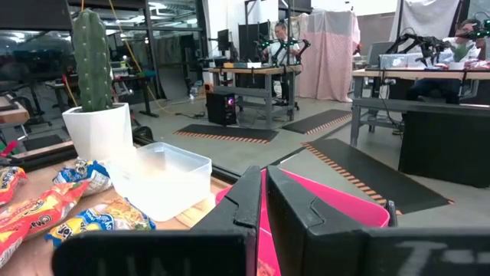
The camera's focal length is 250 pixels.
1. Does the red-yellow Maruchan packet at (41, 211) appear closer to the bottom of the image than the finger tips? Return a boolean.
True.
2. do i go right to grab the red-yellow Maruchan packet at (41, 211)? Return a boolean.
False
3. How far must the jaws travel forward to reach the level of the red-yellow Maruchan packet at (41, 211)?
19.7cm.
